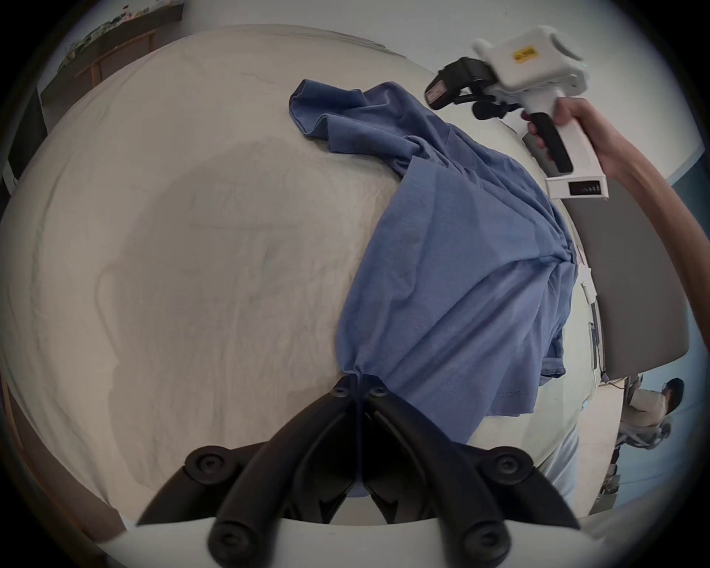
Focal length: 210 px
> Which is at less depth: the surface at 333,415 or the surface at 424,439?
The surface at 424,439.
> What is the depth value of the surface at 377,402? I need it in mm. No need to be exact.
About 87 millimeters.
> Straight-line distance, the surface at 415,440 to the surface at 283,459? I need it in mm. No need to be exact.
About 46 millimeters.
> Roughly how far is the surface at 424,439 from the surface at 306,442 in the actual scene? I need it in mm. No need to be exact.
About 42 millimeters.
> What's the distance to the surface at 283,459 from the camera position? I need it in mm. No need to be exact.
About 50 millimeters.
